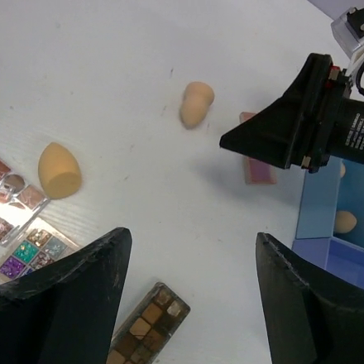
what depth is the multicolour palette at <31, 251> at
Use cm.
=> About 32.8 cm
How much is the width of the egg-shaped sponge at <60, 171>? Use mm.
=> About 40 mm
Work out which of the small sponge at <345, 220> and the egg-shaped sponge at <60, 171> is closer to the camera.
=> The egg-shaped sponge
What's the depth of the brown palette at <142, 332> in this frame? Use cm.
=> About 36.3 cm
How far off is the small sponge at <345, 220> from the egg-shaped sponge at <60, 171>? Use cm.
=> About 37.1 cm
